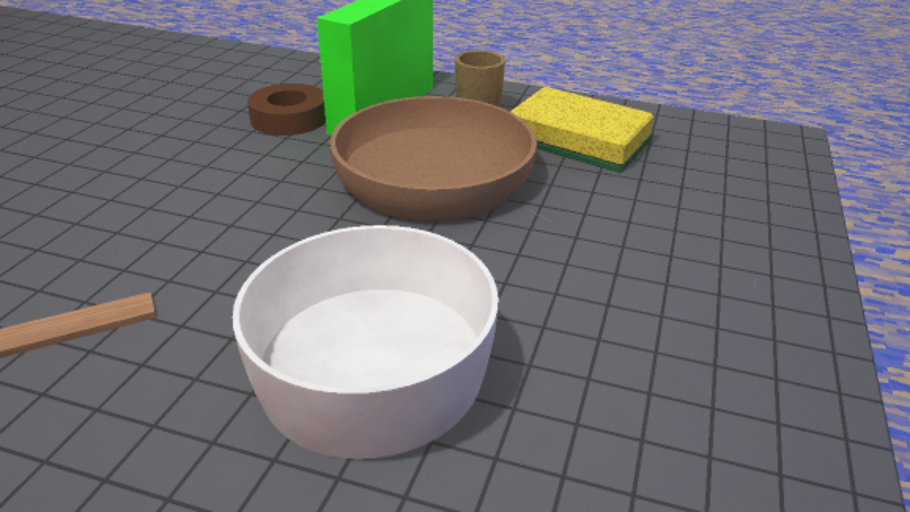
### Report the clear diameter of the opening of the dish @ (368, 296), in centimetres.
12

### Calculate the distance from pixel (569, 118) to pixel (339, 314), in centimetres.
26

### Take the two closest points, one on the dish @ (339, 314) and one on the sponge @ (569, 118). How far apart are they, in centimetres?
20

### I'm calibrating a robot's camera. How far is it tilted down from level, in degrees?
36

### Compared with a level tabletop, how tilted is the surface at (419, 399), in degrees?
86

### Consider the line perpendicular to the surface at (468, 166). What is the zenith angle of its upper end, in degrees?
0

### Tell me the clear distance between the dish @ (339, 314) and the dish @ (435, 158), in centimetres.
7

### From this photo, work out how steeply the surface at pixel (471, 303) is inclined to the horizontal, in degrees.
82

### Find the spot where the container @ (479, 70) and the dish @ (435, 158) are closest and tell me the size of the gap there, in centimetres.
2

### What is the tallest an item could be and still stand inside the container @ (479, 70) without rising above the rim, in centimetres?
4

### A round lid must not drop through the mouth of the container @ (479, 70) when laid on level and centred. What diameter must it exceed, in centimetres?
3

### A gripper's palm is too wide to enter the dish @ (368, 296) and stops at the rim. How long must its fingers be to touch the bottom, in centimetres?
4

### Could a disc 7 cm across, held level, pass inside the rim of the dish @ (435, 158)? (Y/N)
Y

